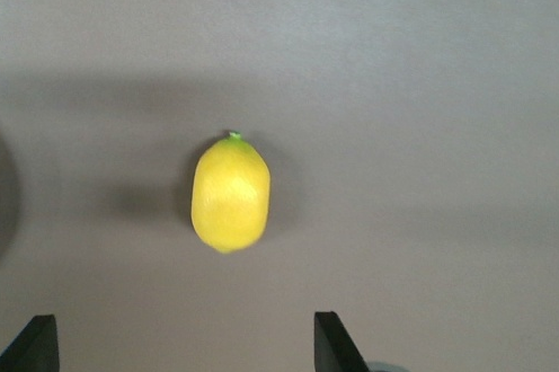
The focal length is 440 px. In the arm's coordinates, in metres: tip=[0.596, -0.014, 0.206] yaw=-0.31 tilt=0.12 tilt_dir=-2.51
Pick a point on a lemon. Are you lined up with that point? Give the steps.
Lemon: at (231, 183)
Where the gripper would land: (212, 199)
Offset right in the picture ~ 0.013 m
Offset up in the picture ~ 0.012 m
Picture right, in the arm's axes = (cos(yaw), sin(yaw)) = (cos(-0.31), sin(-0.31)) = (0.952, -0.305)
Picture up, in the arm's axes = (-sin(yaw), cos(yaw)) = (0.305, 0.952)
Move = offset right * picture right + offset up * picture up = 0.013 * (0.952, -0.305) + 0.012 * (0.305, 0.952) = (0.016, 0.007) m
Target = tip + move = (0.596, -0.014) + (0.016, 0.007) = (0.612, -0.007) m
Length of the move = sqrt(0.016**2 + 0.007**2) = 0.017 m
Lined up (within 0.02 m)? 0.017 < 0.02, so yes
